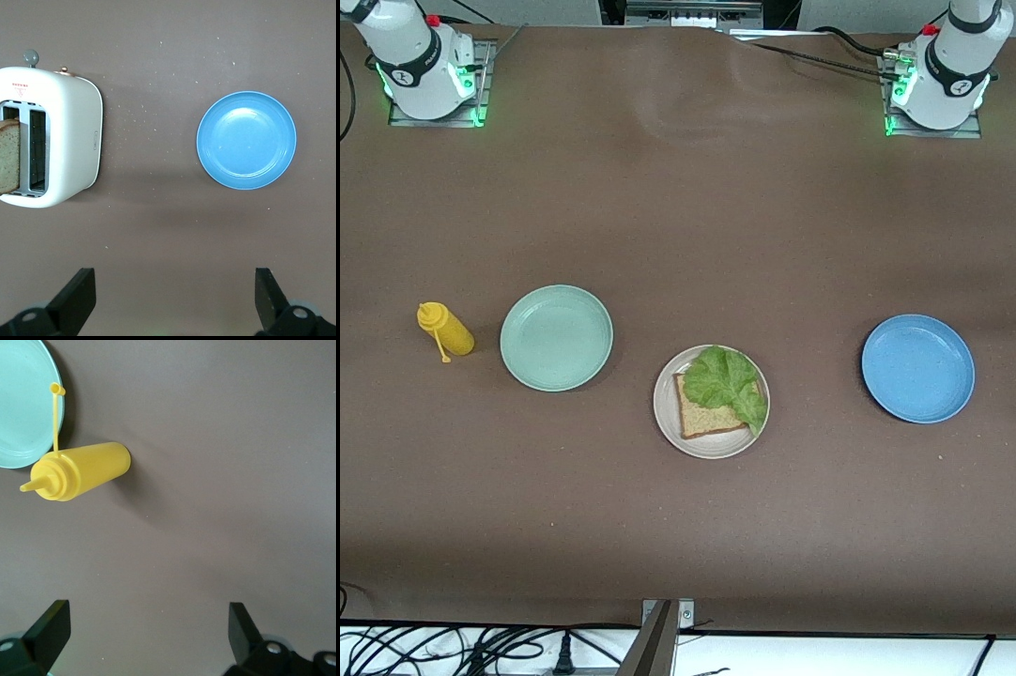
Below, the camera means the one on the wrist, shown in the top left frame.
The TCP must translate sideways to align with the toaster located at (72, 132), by 186 mm left.
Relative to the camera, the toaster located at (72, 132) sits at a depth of 436 mm.
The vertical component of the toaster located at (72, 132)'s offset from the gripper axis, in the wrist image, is 100 mm up.
